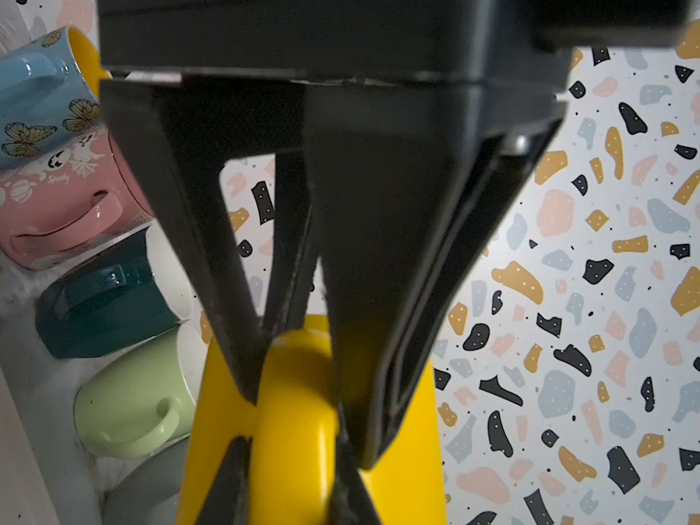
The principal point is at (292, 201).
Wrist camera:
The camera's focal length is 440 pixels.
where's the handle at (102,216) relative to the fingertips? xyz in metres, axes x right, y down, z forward -0.134, -0.043, 0.229
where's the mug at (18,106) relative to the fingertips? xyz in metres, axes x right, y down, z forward -0.219, -0.126, 0.269
